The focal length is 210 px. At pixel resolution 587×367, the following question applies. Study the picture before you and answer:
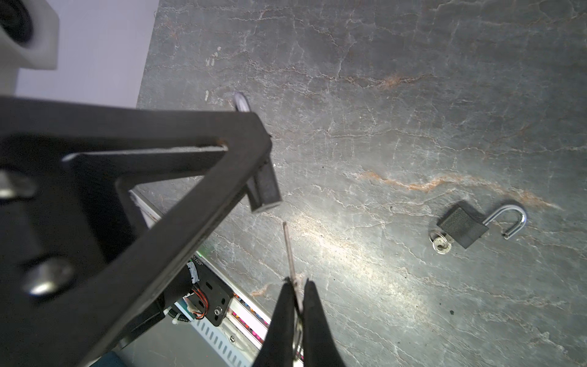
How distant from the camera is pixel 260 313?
12.71 inches

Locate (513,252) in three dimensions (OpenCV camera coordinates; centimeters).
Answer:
(21.0, 6.9, 19.9)

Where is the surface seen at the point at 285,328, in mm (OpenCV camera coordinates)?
(-4, 46, 67)

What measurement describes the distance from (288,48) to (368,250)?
264mm

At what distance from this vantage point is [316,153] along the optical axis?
0.881 feet

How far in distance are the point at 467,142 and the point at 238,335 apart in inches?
16.14

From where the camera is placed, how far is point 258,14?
287 mm

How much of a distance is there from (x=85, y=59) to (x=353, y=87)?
0.448 m

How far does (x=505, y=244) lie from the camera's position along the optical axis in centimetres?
20.1

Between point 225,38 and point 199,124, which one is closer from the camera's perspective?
point 199,124

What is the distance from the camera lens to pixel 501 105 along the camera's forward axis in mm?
195

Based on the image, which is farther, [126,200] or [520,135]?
[520,135]

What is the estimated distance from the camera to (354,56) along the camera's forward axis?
24.2cm

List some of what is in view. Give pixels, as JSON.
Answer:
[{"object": "key", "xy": [290, 251]}]

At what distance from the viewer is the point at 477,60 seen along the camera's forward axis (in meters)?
0.199

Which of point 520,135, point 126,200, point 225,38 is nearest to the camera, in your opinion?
point 126,200

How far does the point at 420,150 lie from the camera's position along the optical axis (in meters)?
0.223

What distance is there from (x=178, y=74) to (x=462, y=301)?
0.497 metres
